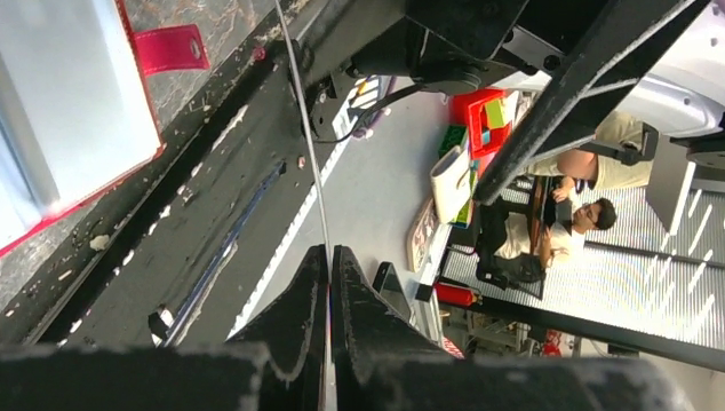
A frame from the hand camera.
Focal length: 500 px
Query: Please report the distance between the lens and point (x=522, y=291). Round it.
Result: About 389 centimetres.
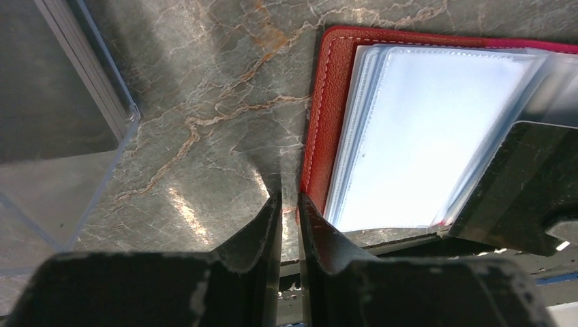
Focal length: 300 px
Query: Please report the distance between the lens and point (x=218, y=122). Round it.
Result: About 12 centimetres.
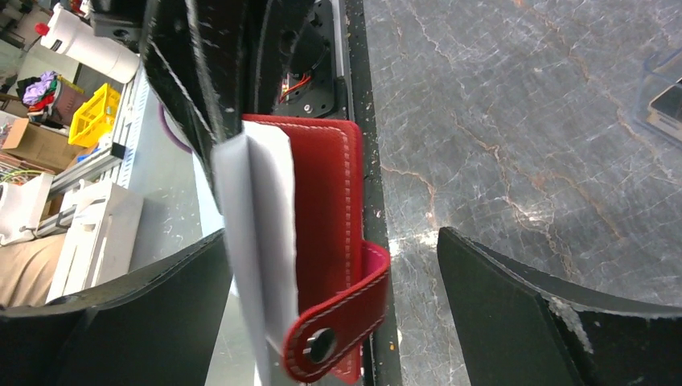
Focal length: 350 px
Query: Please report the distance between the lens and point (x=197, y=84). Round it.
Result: About 15 centimetres.
